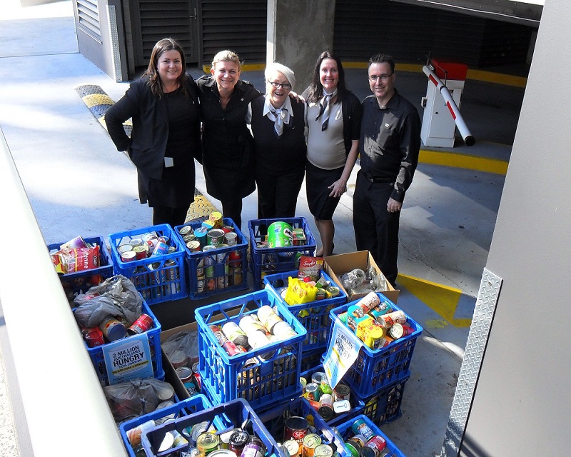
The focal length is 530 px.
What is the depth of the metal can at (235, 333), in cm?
287.3
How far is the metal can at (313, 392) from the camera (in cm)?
315.0
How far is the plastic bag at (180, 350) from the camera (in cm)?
344.1
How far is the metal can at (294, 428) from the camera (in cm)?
274.4
